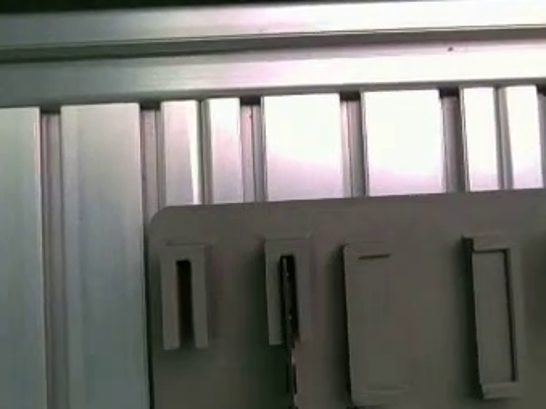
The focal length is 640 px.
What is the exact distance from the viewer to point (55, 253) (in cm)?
24.9

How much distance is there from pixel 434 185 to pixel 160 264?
109 millimetres

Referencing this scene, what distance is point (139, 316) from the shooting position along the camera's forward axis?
0.25 metres

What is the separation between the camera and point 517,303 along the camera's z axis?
22.9 cm

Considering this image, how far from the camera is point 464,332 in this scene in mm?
241

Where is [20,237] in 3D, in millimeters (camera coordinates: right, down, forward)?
(-98, 13, 249)

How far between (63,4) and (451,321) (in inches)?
40.70

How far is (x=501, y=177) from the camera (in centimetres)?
24.9

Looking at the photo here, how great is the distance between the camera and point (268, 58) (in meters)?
0.25

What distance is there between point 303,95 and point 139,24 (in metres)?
0.07

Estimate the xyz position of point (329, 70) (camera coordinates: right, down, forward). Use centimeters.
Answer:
(2.2, -5.3, 25.0)

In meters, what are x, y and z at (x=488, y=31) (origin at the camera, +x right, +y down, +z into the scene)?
(0.086, -0.069, 0.249)

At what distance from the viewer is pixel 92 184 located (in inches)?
9.84

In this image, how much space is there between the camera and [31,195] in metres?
0.25

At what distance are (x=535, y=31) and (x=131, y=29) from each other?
161 mm

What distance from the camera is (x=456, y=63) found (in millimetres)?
250

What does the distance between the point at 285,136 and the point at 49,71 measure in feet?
0.32
